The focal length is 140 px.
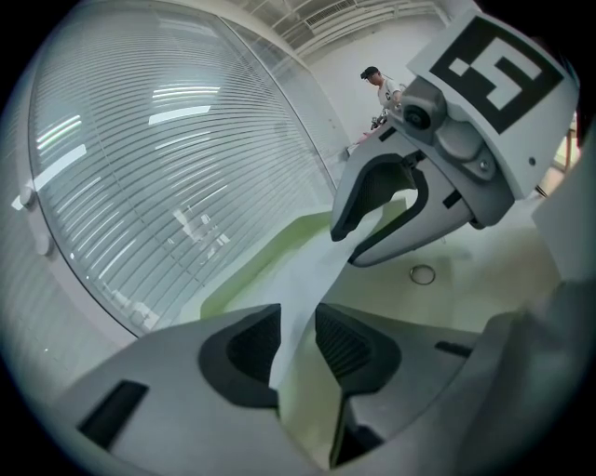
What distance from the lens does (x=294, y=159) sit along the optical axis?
59.8 cm

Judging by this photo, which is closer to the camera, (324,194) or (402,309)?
(402,309)

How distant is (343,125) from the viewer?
1974 mm

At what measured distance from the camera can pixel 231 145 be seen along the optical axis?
0.346 metres

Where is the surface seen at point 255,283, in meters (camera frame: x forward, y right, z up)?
(0.250, -0.079, -0.082)

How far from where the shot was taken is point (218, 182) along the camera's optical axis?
1.024ft

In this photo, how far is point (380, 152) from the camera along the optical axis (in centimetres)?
9.6

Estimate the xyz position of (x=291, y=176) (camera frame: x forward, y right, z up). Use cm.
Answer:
(56.3, -2.7, 26.5)

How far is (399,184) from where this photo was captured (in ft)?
0.395

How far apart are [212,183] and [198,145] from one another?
0.108m

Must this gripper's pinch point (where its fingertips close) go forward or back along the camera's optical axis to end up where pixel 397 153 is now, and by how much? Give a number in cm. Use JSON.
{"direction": "back", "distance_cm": 2.3}

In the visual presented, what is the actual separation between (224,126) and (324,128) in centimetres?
106.8

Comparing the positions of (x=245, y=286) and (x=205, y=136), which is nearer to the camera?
(x=245, y=286)

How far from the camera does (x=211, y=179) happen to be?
0.980ft

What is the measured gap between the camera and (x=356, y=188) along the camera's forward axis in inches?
4.44

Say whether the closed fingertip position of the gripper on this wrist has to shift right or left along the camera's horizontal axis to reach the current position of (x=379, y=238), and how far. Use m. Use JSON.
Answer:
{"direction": "right", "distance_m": 0.054}

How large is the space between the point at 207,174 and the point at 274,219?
239 mm

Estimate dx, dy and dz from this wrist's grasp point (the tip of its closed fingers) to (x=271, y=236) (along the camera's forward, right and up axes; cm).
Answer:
(14.9, -5.8, 5.8)

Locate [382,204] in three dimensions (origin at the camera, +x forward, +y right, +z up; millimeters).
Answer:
(139, 92, 38)

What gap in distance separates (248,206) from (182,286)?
257mm

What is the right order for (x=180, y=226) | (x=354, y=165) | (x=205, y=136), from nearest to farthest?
1. (x=354, y=165)
2. (x=180, y=226)
3. (x=205, y=136)

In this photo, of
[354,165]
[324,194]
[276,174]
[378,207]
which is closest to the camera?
[354,165]

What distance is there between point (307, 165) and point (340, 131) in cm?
153.2

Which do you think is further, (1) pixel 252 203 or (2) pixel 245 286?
(1) pixel 252 203

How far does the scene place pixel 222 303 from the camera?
0.200m

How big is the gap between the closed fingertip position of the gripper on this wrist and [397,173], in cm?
14.1

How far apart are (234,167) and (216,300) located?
1.117 feet
